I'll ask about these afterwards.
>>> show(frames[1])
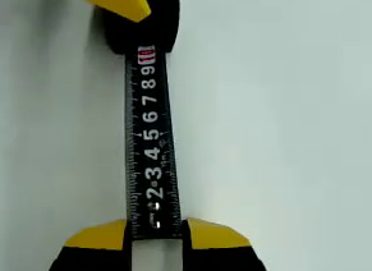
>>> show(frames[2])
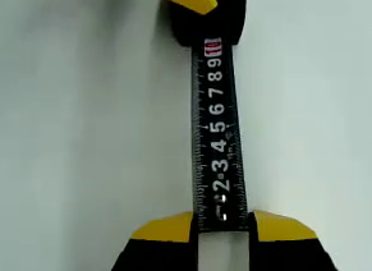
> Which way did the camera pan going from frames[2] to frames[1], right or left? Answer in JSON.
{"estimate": "right"}
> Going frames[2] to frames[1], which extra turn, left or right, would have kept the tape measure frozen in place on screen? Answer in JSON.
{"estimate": "left"}
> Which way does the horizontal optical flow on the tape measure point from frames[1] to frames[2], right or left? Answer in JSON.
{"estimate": "right"}
